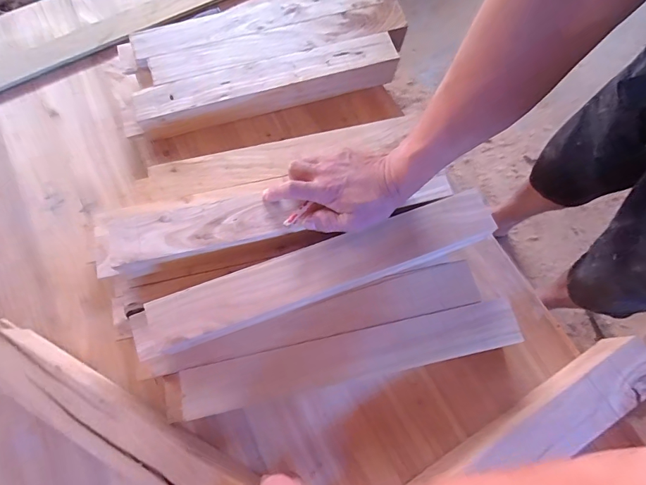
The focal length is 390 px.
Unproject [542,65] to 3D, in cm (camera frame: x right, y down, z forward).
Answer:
(17.3, -14.1, 32.8)

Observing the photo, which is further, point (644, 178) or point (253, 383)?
point (644, 178)

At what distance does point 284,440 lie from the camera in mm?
523

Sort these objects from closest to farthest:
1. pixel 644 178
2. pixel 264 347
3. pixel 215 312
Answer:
pixel 215 312
pixel 264 347
pixel 644 178

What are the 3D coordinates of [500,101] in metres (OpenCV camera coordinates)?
(0.154, -0.123, 0.357)

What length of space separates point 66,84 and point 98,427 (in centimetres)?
57.2

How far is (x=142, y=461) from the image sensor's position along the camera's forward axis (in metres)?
0.441

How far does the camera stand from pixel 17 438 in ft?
1.577

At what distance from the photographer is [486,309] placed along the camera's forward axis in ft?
1.725

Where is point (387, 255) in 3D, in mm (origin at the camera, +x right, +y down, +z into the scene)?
(77, 16, 482)

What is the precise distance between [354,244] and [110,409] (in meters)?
0.354

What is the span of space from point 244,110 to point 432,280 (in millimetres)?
401

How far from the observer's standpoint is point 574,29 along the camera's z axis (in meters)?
0.302

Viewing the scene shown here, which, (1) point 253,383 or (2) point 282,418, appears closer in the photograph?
(1) point 253,383

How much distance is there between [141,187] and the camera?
1.943 feet

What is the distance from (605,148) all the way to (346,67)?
0.439 metres

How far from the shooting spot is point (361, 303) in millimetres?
518

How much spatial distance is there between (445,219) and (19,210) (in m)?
0.639

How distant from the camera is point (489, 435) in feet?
1.660

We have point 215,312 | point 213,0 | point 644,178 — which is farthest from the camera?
point 213,0

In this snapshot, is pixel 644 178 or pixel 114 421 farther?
pixel 644 178

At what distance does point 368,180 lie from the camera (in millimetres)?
460

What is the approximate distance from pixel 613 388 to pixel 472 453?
0.192m
